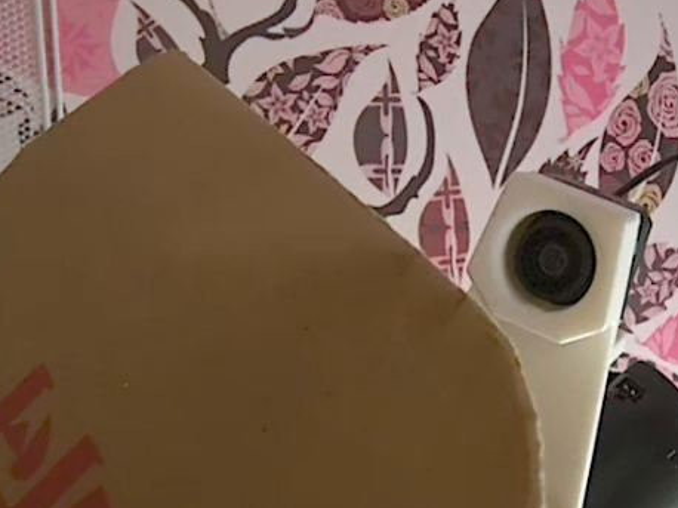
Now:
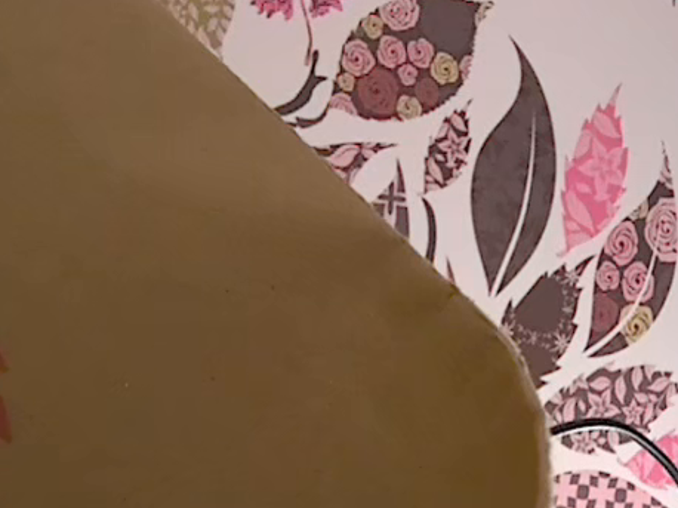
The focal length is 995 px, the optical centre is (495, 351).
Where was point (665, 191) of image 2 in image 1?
[666, 65]
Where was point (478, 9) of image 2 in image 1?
out of view
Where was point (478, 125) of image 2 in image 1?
[468, 16]
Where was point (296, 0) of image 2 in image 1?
out of view
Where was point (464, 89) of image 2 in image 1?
out of view
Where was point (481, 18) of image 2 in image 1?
out of view
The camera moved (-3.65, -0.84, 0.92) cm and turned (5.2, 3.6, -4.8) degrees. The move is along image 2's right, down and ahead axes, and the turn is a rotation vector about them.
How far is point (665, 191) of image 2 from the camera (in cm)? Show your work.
In image 1: (666, 65)
Lens distortion: small, but non-square pixels can throw off triangulation
Depth by eye ~ 76.8 cm
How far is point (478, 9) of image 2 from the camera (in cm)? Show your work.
In image 1: out of view, so can't triangulate
Depth by eye ~ 70.1 cm
